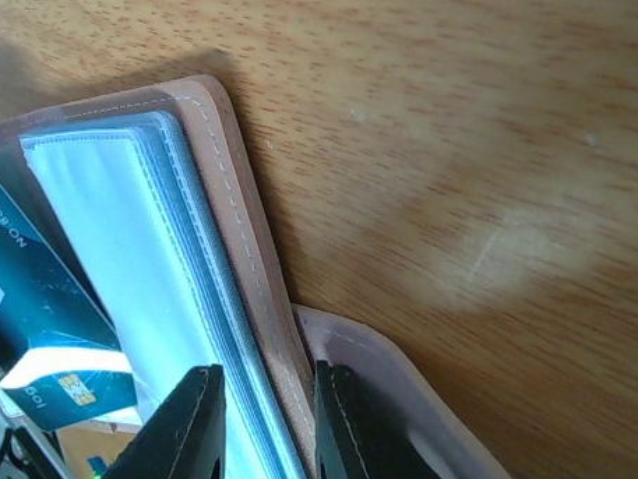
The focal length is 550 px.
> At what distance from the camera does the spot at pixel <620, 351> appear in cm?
6.1 cm
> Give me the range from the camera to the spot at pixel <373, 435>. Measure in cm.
7.0 cm
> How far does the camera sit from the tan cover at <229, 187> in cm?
8.5 cm
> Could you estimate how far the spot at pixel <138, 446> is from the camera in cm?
6.5 cm
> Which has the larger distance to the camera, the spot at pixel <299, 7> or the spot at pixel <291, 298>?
the spot at pixel <291, 298>
